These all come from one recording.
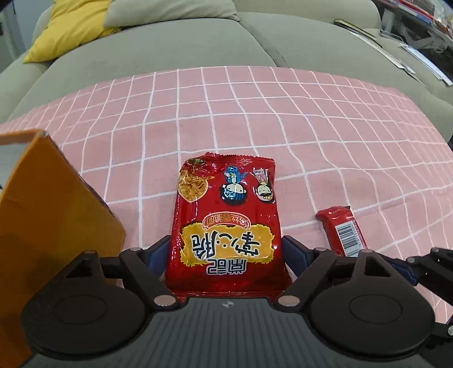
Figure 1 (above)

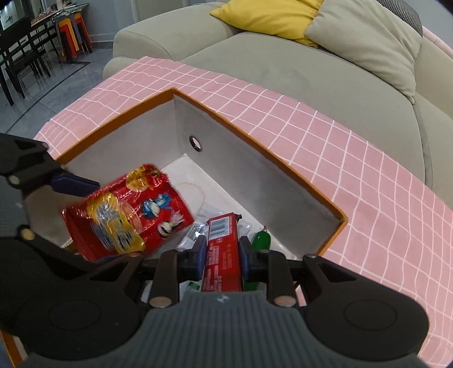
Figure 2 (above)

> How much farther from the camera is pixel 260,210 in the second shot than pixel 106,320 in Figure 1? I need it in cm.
18.2 cm.
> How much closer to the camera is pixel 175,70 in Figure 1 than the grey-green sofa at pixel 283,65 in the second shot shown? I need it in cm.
16.3 cm.
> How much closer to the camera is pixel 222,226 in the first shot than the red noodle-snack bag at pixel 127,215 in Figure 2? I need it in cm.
3.0 cm.
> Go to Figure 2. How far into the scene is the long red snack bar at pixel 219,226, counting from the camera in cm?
15.4 cm.
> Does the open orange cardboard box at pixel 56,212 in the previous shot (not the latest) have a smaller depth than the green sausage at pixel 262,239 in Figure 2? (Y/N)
Y.
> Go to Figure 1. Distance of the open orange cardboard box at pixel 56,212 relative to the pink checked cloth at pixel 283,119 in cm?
24.0 cm.
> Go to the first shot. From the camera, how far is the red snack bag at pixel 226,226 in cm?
13.2 cm.
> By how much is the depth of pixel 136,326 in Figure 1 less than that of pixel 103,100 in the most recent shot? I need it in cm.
34.1 cm.
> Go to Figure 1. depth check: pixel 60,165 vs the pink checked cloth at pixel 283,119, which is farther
The pink checked cloth at pixel 283,119.
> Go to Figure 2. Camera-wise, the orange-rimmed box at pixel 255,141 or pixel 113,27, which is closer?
The orange-rimmed box at pixel 255,141.
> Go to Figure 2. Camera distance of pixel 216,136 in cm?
20.4 cm.
